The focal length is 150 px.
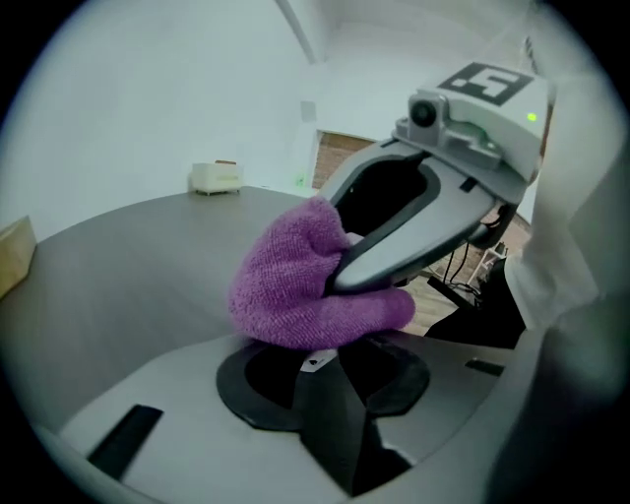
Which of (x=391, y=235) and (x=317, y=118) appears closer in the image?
(x=391, y=235)

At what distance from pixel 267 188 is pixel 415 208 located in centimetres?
102.7

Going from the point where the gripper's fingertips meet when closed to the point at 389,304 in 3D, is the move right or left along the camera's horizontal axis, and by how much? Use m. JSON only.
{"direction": "right", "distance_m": 0.034}

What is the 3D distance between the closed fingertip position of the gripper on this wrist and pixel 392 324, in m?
0.049

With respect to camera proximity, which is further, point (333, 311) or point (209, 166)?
point (209, 166)

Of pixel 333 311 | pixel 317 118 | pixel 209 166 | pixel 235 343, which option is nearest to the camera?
pixel 235 343

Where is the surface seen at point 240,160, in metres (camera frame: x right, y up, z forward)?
(-0.472, 0.540, 0.766)

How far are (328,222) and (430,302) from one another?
6.285 ft

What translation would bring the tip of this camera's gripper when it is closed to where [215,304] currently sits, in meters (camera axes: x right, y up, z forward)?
(-0.110, -0.001, 0.014)

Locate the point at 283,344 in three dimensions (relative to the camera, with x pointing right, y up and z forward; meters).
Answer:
(-0.016, -0.045, 0.062)

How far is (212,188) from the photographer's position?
50.6 cm

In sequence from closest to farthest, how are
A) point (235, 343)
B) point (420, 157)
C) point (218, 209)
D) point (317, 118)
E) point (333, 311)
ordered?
point (235, 343), point (333, 311), point (420, 157), point (218, 209), point (317, 118)

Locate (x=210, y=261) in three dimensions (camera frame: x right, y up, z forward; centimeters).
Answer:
(-14.9, -1.7, 17.8)

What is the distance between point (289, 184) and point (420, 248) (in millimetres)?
1585

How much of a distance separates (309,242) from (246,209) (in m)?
0.432

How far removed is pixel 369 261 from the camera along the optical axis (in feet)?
0.247

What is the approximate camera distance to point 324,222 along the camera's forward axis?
0.241 ft

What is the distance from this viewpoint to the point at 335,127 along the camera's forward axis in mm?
1354

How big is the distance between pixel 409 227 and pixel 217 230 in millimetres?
317

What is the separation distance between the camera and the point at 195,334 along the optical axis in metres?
0.092

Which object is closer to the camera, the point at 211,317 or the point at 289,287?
the point at 289,287

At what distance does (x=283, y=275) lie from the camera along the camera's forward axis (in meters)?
0.065

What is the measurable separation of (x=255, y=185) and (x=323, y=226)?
1.107 m

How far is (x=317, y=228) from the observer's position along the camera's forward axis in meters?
0.072

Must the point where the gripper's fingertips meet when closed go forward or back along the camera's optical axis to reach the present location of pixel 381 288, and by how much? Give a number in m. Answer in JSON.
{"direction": "back", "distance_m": 0.027}

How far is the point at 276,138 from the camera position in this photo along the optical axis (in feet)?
3.288

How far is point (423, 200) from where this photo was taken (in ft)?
0.250
